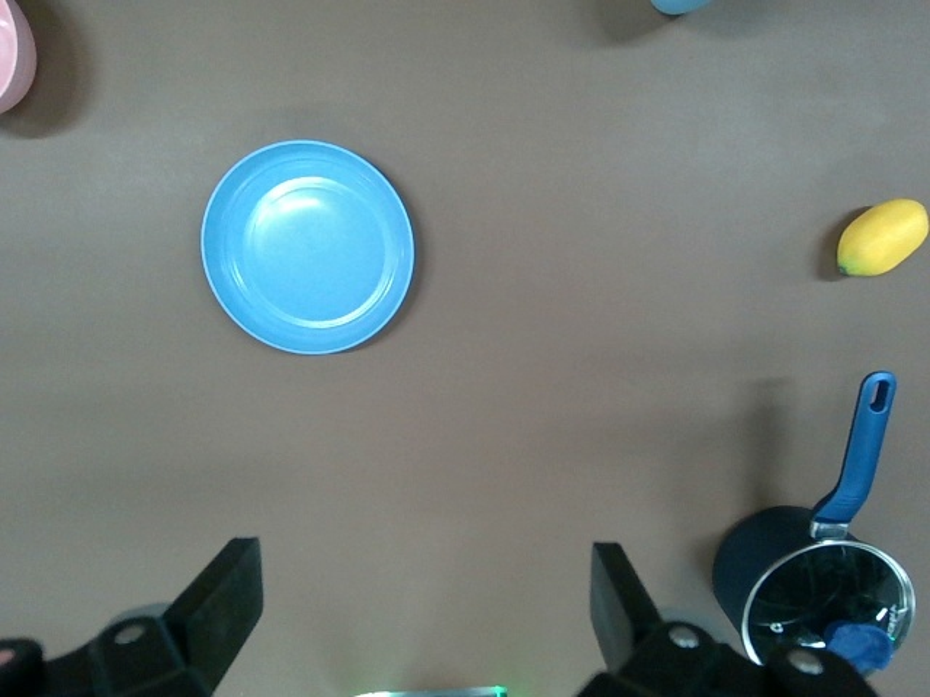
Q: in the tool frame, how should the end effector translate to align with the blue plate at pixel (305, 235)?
left 143 mm and up 126 mm
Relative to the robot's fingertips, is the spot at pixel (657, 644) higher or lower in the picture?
lower
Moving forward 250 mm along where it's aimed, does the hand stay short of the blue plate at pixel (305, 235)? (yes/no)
yes
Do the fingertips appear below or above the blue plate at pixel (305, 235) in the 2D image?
below
